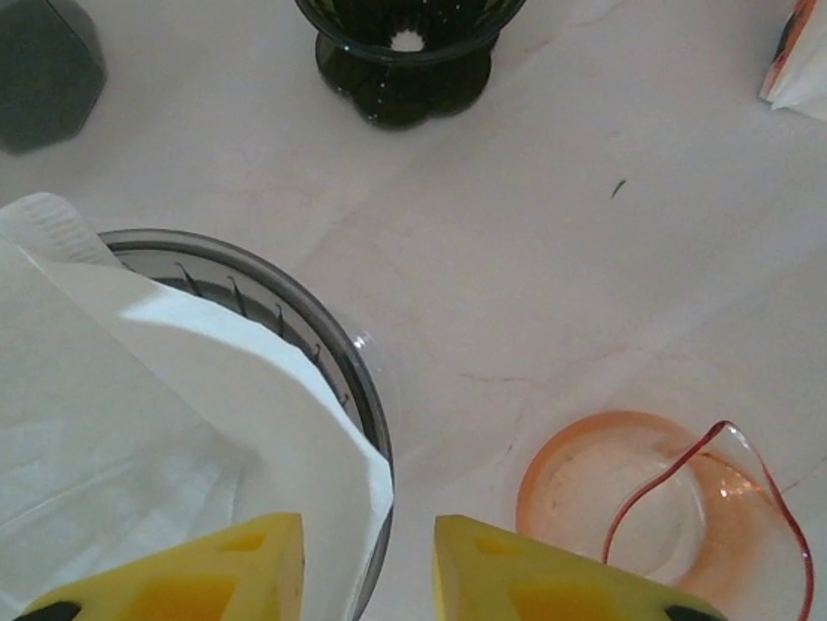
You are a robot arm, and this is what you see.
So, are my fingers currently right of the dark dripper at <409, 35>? No.
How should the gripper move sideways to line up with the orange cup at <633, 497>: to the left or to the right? Right.
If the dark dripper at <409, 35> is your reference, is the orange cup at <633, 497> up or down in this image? Down.
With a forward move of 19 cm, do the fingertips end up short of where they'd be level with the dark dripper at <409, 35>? Yes.
